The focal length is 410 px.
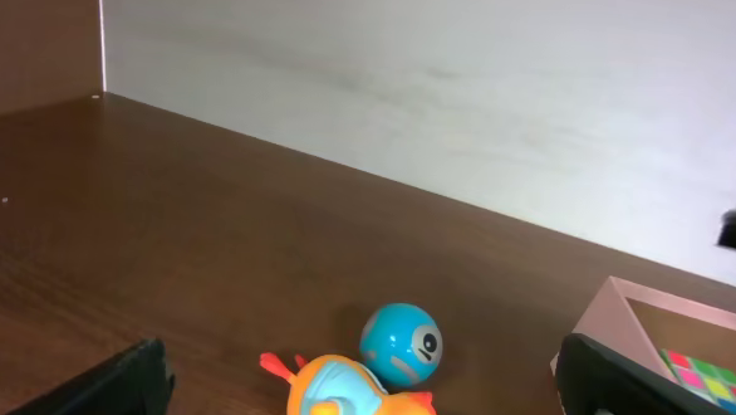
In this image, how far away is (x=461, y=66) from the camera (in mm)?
551

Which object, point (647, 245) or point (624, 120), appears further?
point (647, 245)

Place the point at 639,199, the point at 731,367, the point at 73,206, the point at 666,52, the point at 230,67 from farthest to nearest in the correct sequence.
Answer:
the point at 230,67, the point at 639,199, the point at 666,52, the point at 73,206, the point at 731,367

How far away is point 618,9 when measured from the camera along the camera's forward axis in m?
0.490

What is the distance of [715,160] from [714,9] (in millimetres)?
186

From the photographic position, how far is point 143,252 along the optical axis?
1.186 ft

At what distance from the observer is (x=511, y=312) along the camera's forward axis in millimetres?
410

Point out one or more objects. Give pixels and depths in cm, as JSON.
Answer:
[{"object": "blue ball toy", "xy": [402, 345], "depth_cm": 26.8}, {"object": "orange-and-blue duck toy", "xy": [356, 408], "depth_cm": 22.2}]

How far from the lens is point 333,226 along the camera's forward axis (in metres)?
0.471

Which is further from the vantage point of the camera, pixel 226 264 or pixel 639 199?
pixel 639 199

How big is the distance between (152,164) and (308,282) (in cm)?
27.6

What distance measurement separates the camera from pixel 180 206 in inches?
17.14

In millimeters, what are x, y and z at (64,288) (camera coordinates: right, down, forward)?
(-230, 62, 306)

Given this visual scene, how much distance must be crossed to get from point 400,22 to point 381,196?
235mm

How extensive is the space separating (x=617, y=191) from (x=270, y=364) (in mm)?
524

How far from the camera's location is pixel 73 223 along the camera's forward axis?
1.226 feet

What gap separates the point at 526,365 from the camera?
1.145ft

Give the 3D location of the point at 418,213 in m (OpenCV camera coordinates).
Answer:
(0.069, 0.008, 0.554)
